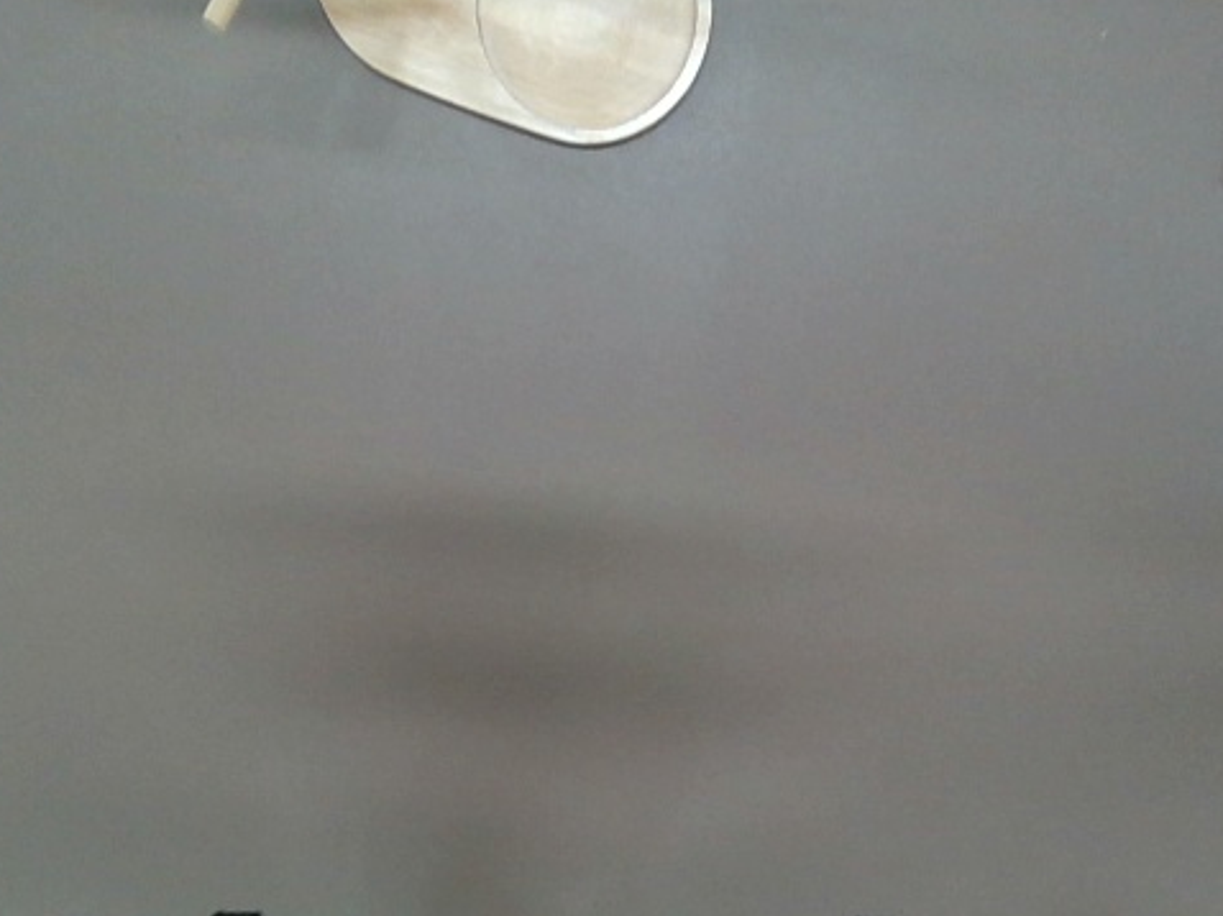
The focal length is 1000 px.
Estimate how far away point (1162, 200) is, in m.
0.581
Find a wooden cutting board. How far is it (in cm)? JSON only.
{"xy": [569, 39], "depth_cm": 54.5}
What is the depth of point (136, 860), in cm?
69.1
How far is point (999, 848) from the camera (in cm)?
70.3
